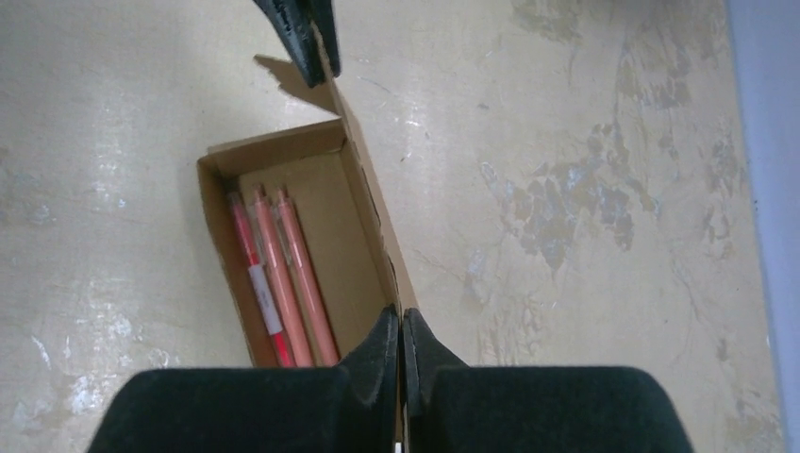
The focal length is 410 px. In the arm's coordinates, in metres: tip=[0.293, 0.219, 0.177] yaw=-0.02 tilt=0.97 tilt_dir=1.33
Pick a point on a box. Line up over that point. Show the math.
Box: pixel (309, 159)
Spot straight below the gripper: (332, 324)
Gap right in the image: about -0.021 m
Gap up in the image: about 0.122 m
Image right, in the arm's axes = (cos(yaw), sin(yaw)) = (cos(-0.02), sin(-0.02)) = (1.000, -0.020)
Image up, in the arm's axes = (-sin(yaw), cos(yaw)) = (0.020, 1.000)
Move = gap right * image right + gap up * image up = -0.021 * (1.000, -0.020) + 0.122 * (0.020, 1.000) = (-0.019, 0.122) m
New position = tip + move = (0.293, 0.219) + (-0.019, 0.122) = (0.274, 0.341) m
Length of the move = sqrt((-0.019)^2 + 0.122^2) = 0.123 m
Already lined up (within 0.02 m)? 0.123 >= 0.02, so no
